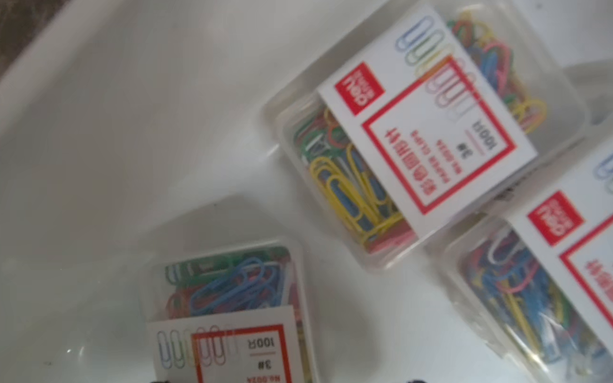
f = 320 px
How far does the spot at (287, 80) lie from the point of view of this shot (cm)?
Answer:
About 11.4 centimeters.
Does the spot at (399, 67) lie farther from the camera than the spot at (48, 307)? True or false?
Answer:
False
Give the depth of the spot at (609, 56) relative to the camera. Use cm.
Answer:
Estimated at 10.5 centimeters.
The spot at (42, 286) vs the spot at (388, 31): is the first one farther from the camera? True or false?
Answer:
True
Using depth, how far is the spot at (416, 79) from the spot at (287, 80) (cm)?
Answer:
That's roughly 4.4 centimeters.
I want to know how far the spot at (416, 79) is from the camera. Use cm.
Answer:
About 8.8 centimeters from the camera.
How distant is the spot at (399, 67) from the spot at (388, 31) (cm)?
Answer:
Straight line: 1.0 centimeters.
